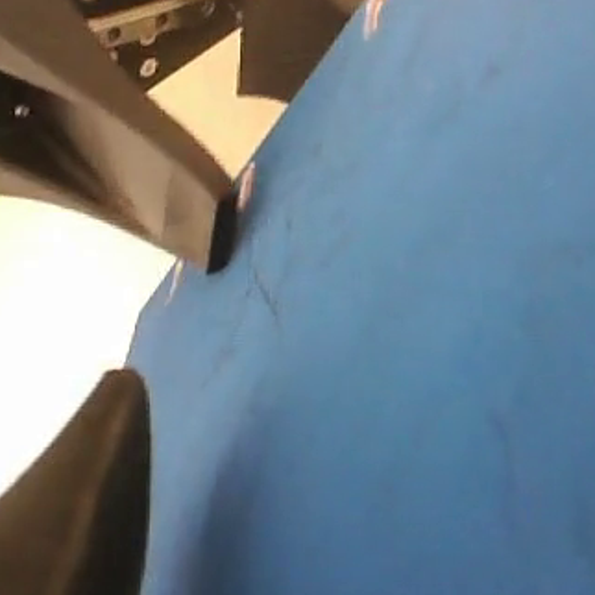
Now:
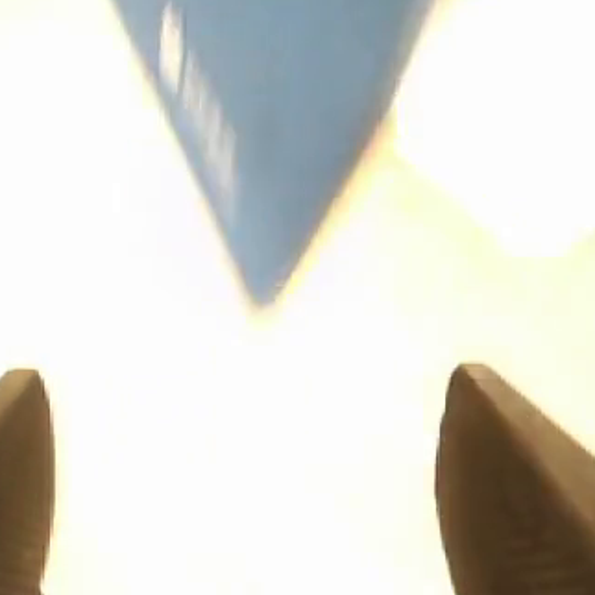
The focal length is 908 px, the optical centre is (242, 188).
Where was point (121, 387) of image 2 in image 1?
out of view
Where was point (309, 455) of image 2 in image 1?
out of view
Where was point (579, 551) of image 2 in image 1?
on the gripper
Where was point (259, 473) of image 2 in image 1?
out of view
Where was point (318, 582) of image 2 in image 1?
out of view
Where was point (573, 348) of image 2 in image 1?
out of view
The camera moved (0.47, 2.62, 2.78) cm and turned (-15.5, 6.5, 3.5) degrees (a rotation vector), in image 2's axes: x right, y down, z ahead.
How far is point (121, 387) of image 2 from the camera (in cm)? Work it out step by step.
Match in image 1: out of view, so can't triangulate
Depth by eye ≈ 27.7 cm
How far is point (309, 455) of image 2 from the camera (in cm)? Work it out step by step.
Match in image 1: out of view, so can't triangulate
Depth by eye ≈ 22.6 cm
